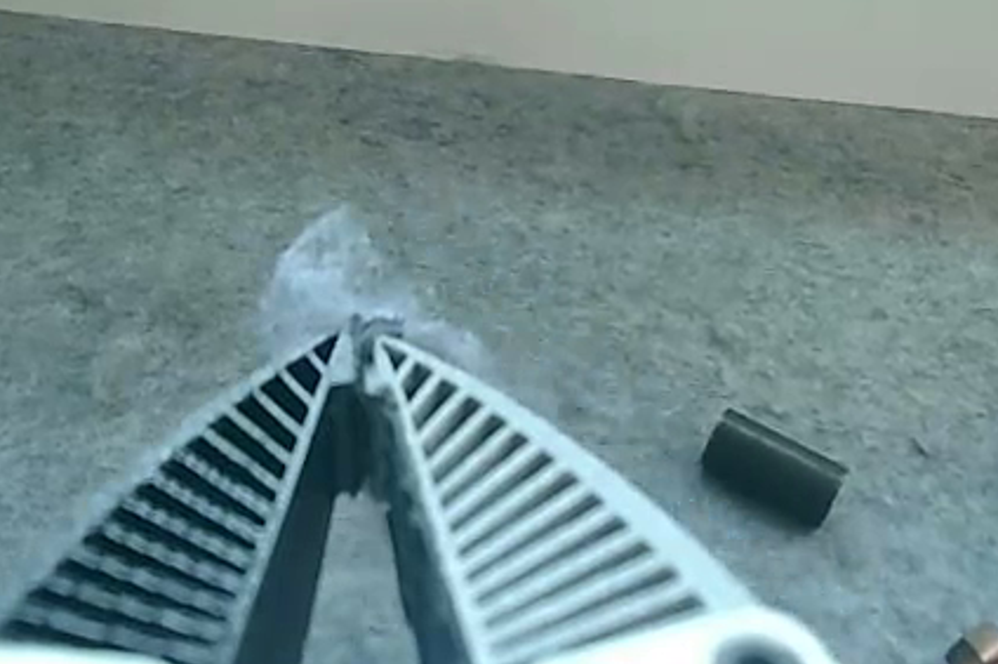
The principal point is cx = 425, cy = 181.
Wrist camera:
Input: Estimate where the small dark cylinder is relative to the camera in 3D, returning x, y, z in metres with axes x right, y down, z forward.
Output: [0.089, 0.075, 0.284]
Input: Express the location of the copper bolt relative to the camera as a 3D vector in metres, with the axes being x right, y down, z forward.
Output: [0.125, 0.107, 0.239]
